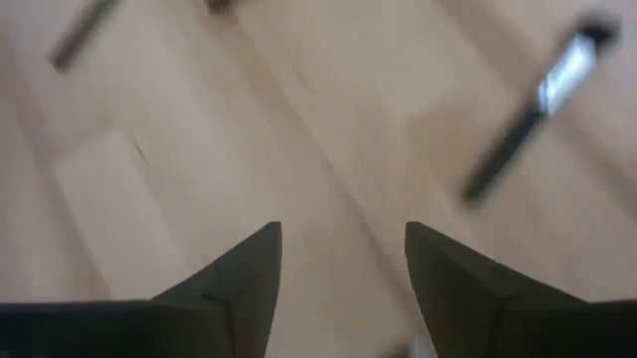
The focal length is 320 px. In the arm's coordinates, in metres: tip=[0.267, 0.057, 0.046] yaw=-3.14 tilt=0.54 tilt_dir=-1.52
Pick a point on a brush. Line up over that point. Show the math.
Brush: at (538, 109)
Spot straight below the gripper: (338, 236)
Offset right in the picture ~ 0.118 m
Offset up in the picture ~ 0.073 m
Picture right, in the arm's axes = (cos(yaw), sin(yaw)) = (cos(-3.14), sin(-3.14)) = (-1.000, -0.002)
Picture up, in the arm's axes = (-sin(yaw), cos(yaw)) = (0.002, -1.000)
Move = offset right * picture right + offset up * picture up = 0.118 * (-1.000, -0.002) + 0.073 * (0.002, -1.000) = (-0.118, -0.073) m
New position = tip + move = (0.267, 0.057) + (-0.118, -0.073) = (0.149, -0.016) m
Length of the move = sqrt((-0.118)**2 + (-0.073)**2) = 0.139 m
Lined up before moving (within 0.02 m)? 0.139 >= 0.02, so no
